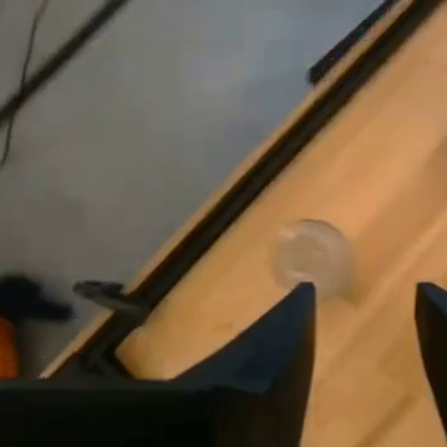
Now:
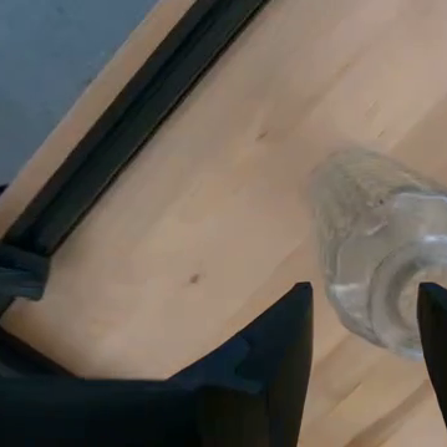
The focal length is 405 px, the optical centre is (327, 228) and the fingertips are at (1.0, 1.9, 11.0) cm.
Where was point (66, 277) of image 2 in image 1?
[156, 322]
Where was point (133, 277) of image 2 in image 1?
[192, 324]
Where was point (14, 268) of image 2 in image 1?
[136, 303]
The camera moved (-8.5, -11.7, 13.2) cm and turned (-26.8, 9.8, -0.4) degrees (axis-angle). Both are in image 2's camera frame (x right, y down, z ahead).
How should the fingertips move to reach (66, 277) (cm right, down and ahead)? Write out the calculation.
In image 1: (156, 322)
Lens distortion: small
Without the rotation = (156, 322) rotated by (26.8, -9.8, 0.4) degrees = (65, 127)
Shift in y = 127 - 277 = -150 px
Pixels from centre = 127 - 228 = -101 px
Depth = (focal length * move down - pixels from centre * move ahead) / shift = (405 * (-11.7) - (-101) * 13.2) / (-150) = (-4738.5 - (-1333.2)) / (-150) = -3405.3 / (-150) = 22.7 cm
Right of the camera ~ -14.8 cm
Down from the camera ~ 2.8 cm
Offset = (right, down, depth) - fingertips = (-14.8, 2.8, 22.7) - (1.0, 1.9, 11.0) = (-15.8, 0.9, 11.7) cm
Between the fingers? no
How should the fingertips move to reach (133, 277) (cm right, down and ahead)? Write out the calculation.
In image 1: (192, 324)
Lens distortion: small
Without the rotation = (192, 324) rotated by (26.8, -9.8, 0.4) degrees = (108, 129)
Shift in y = 129 - 277 = -148 px
Pixels from centre = 129 - 228 = -99 px
Depth = (focal length * move down - pixels from centre * move ahead) / shift = (405 * (-11.7) - (-99) * 13.2) / (-148) = (-4738.5 - (-1306.8)) / (-148) = -3431.7 / (-148) = 23.2 cm
Right of the camera = (x - centre x) * depth / focal length = (133 - 327) * 23.2 / 405 = -11.1 cm
Down from the camera = (y - centre y) * depth / focal length = (277 - 228) * 23.2 / 405 = 2.8 cm
Offset = (right, down, depth) - fingertips = (-11.1, 2.8, 23.2) - (1.0, 1.9, 11.0) = (-12.1, 0.9, 12.2) cm
Between the fingers? no
